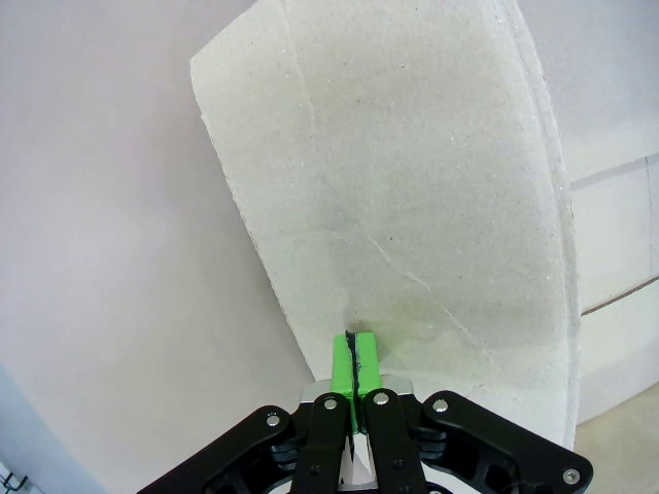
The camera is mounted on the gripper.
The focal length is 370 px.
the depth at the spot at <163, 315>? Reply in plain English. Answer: The spot at <163, 315> sits about 230 mm away.
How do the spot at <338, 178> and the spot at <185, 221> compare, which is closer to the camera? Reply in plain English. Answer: The spot at <338, 178>, it seems.
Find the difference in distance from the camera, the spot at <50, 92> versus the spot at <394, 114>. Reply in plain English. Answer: That's about 74 mm.
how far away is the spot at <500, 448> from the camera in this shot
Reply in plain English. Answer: Roughly 76 mm from the viewpoint.
